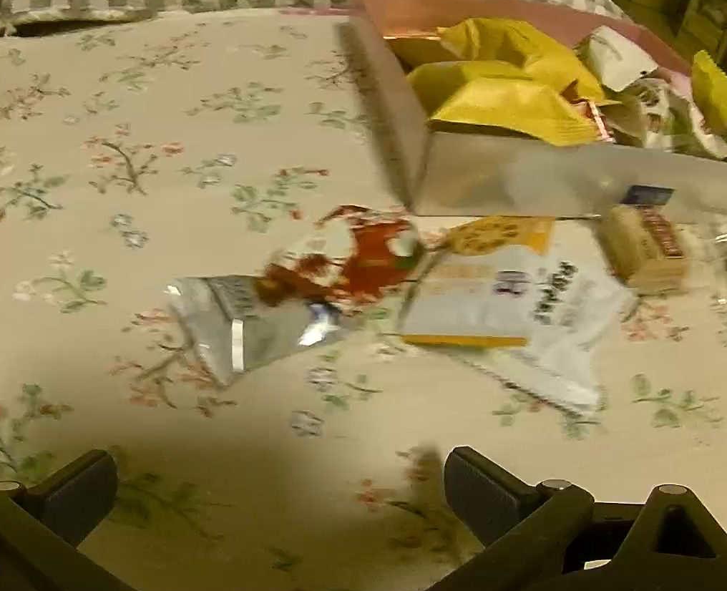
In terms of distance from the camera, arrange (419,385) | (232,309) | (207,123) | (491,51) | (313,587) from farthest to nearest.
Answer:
(491,51) → (207,123) → (419,385) → (232,309) → (313,587)

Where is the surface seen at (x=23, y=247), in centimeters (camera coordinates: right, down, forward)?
(-14.3, -2.3, 19.4)

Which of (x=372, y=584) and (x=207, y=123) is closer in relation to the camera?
(x=372, y=584)

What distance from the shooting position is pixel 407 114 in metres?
0.227

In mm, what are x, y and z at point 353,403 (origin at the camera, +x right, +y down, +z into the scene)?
(-3, 36, 175)

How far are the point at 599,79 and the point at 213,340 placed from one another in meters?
0.269

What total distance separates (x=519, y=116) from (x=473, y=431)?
127 millimetres

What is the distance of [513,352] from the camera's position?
0.613 ft

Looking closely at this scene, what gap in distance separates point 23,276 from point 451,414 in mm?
174

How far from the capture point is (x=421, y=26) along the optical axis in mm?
354

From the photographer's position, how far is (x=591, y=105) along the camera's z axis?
0.254m

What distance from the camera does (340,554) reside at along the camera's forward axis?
142 mm

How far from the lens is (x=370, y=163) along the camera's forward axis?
258 millimetres

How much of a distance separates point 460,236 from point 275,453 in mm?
112

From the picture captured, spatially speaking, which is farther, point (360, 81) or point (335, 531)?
point (360, 81)

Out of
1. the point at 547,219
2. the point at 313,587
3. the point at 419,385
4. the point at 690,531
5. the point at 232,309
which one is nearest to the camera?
the point at 690,531

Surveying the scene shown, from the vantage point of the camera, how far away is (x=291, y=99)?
28.7 centimetres

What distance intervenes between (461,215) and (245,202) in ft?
0.321

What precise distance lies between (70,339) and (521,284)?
0.528ft

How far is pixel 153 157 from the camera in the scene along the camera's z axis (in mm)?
241

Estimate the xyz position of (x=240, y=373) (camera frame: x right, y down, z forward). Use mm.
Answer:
(-41, 26, 175)

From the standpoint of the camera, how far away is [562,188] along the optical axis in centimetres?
23.6

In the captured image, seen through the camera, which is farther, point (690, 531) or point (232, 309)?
point (232, 309)
